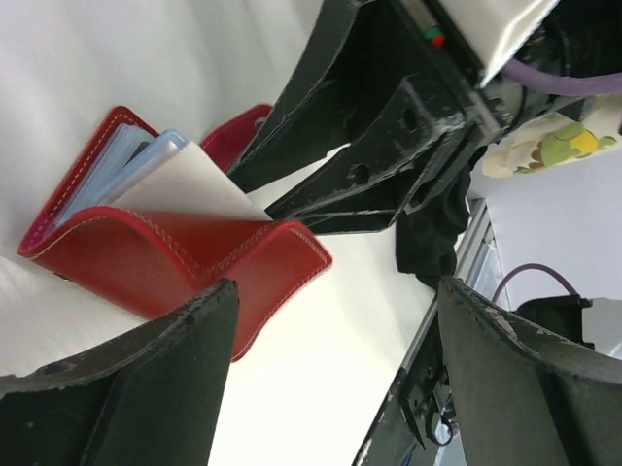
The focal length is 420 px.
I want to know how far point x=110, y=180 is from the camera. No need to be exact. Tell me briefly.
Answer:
Roughly 17 centimeters from the viewpoint.
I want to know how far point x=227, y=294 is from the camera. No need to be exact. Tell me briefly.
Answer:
Roughly 14 centimeters from the viewpoint.
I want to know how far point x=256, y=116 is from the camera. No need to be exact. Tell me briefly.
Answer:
Roughly 23 centimeters from the viewpoint.
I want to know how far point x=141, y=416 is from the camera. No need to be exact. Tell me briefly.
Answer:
Roughly 8 centimeters from the viewpoint.
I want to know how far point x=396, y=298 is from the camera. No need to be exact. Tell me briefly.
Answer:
Roughly 38 centimeters from the viewpoint.
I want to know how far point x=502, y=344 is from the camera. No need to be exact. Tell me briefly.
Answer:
Roughly 9 centimeters from the viewpoint.
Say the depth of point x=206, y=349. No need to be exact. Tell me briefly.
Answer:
11 centimeters or so.
